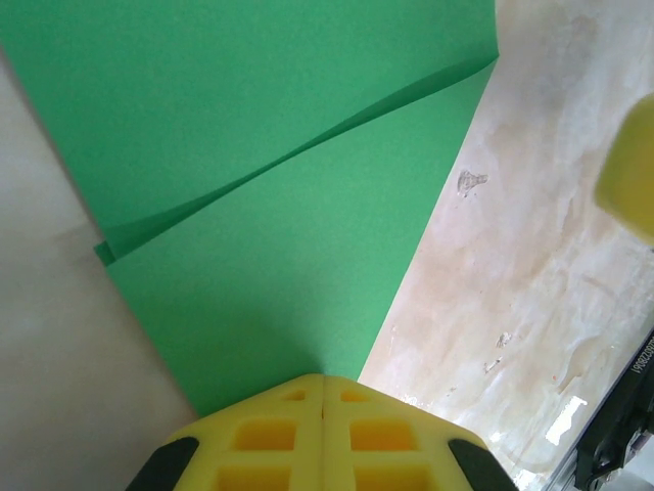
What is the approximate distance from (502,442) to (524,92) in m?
0.148

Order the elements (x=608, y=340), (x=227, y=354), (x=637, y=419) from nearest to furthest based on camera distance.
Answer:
(x=227, y=354) → (x=608, y=340) → (x=637, y=419)

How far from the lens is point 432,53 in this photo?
3.49 inches

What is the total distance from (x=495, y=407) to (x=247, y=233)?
5.54 inches

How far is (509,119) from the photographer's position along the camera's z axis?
11.5cm

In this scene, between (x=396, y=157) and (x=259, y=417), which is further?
(x=396, y=157)

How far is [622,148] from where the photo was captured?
0.049 metres

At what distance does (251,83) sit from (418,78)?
0.041 metres

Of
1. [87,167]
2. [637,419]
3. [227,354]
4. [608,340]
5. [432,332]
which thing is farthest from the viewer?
[637,419]

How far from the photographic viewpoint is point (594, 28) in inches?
5.15

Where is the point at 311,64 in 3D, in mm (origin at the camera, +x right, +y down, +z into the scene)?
(-2, -33, 72)

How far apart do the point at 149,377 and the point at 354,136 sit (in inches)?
2.33

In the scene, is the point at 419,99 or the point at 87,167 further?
the point at 419,99

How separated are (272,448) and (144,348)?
0.095 feet

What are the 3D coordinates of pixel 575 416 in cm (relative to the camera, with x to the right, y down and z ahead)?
(15.7, 10.3, 24.4)

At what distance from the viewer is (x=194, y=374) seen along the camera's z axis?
7.2 cm

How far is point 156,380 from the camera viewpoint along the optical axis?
0.228 ft

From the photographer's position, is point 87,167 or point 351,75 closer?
point 87,167

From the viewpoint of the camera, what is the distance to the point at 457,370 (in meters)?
0.135

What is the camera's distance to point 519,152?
123mm

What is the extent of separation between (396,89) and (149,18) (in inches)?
1.99

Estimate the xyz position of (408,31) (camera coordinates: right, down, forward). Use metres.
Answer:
(0.018, -0.045, 0.083)

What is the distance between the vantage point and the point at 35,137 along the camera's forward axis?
50mm
